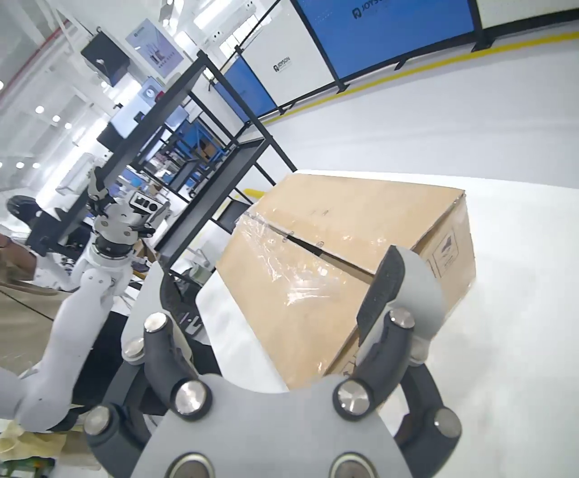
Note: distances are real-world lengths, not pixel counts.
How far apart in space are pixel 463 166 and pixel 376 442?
148.1 cm

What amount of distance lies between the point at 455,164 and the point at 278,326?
1.404 metres

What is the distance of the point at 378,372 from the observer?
0.206ft

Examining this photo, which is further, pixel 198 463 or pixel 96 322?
pixel 96 322

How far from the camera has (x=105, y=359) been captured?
0.631 meters

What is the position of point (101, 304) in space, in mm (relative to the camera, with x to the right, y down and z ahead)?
(-383, 141, 463)

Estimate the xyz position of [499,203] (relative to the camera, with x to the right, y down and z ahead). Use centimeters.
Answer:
(33.8, -5.3, 31.3)

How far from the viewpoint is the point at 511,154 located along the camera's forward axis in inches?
37.77

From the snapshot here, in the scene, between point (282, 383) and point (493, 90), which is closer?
point (282, 383)

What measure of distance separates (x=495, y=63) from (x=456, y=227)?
2.074 metres

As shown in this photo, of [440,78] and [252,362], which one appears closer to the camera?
[252,362]

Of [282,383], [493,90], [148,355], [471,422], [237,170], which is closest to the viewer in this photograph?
[148,355]

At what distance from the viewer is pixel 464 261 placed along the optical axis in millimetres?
239

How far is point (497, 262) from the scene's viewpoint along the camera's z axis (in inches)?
10.98

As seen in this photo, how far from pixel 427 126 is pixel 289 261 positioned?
5.542 feet

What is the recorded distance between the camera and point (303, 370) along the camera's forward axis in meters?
0.196

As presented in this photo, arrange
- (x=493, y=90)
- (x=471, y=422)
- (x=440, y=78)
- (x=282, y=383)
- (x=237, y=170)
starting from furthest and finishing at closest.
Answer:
(x=440, y=78) → (x=493, y=90) → (x=237, y=170) → (x=282, y=383) → (x=471, y=422)

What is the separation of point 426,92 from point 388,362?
2.241 metres

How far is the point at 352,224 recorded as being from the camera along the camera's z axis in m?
0.254

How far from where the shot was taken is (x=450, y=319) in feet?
0.921

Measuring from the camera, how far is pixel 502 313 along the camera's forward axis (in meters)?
0.249

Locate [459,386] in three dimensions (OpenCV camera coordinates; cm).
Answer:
(21.0, 17.2, 23.9)

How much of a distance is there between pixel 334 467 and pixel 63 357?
2.010 feet
